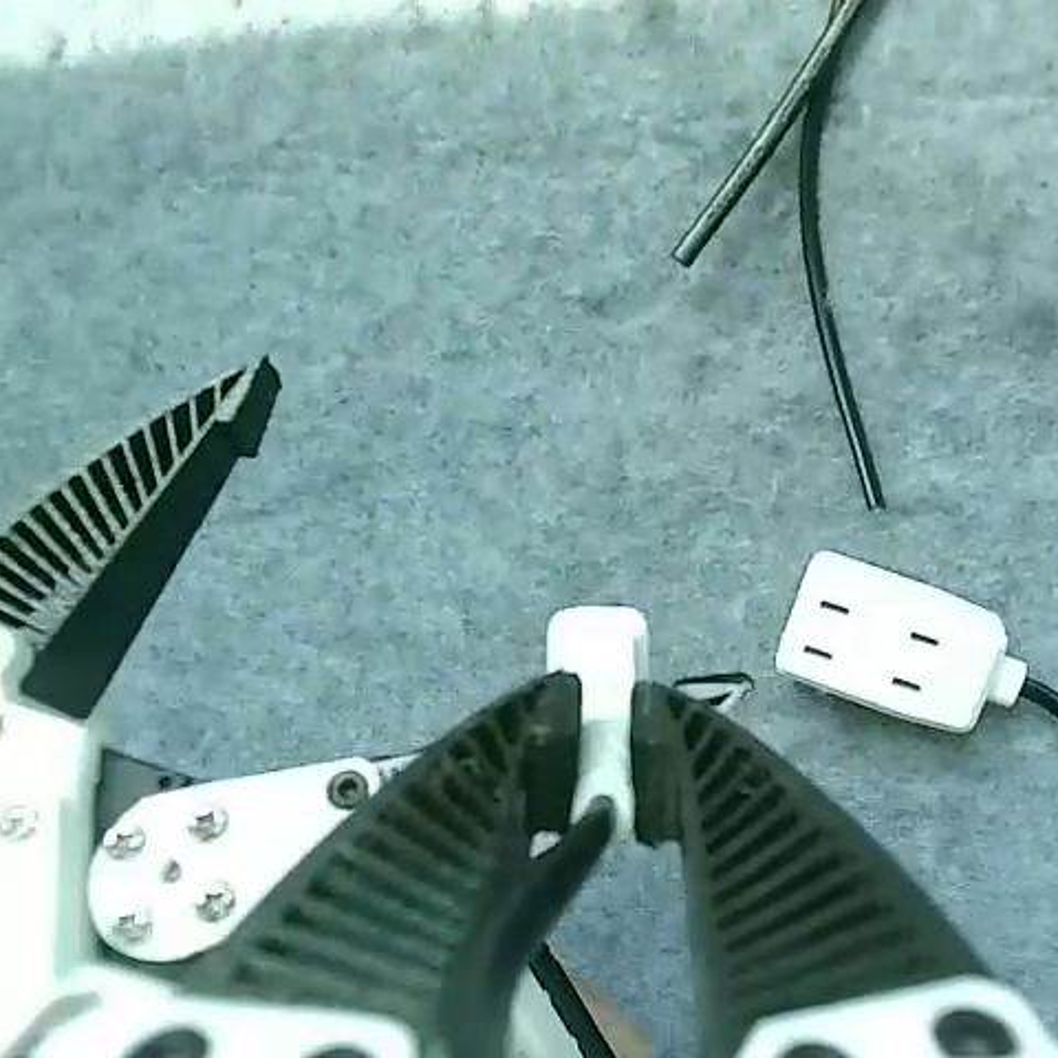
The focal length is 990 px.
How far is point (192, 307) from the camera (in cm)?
27.9
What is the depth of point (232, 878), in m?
0.131
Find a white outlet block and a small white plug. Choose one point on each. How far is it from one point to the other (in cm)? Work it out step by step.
White outlet block: at (895, 644), depth ≈ 22.9 cm
Small white plug: at (598, 644), depth ≈ 15.3 cm
Difference across the image ≈ 6.3 cm
Depth difference = 22.9 - 15.3 = 7.6 cm
Straight-line distance = √(difference across the image² + depth difference²) = √(6.3² + 7.6²) = 9.9 cm
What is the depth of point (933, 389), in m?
0.237
